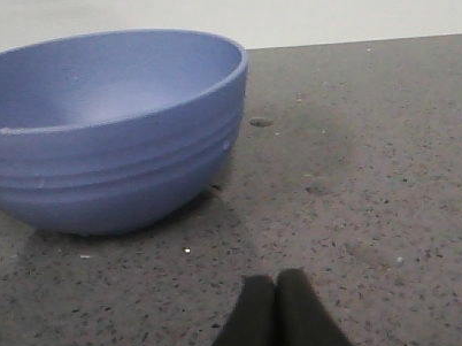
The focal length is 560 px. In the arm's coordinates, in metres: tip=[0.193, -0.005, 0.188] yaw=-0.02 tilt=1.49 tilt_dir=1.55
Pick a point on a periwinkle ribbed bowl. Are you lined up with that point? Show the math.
Periwinkle ribbed bowl: pixel (91, 128)
Where the gripper would land if lowered vertically: below the image
Gap right in the image ≈ -0.066 m
Gap up in the image ≈ 0.099 m
Image right, in the arm's axes = (cos(yaw), sin(yaw)) = (cos(-0.02), sin(-0.02)) = (1.000, -0.020)
Image up, in the arm's axes = (-sin(yaw), cos(yaw)) = (0.020, 1.000)
Move = gap right · image right + gap up · image up = -0.066 · (1.000, -0.020) + 0.099 · (0.020, 1.000) = (-0.064, 0.100) m
Goal = tip + move = (0.193, -0.005) + (-0.064, 0.100) = (0.129, 0.095) m
Distance to move = √((-0.064)² + 0.100²) = 0.119 m
Lined up (within 0.02 m)? 0.119 ≥ 0.02, so no
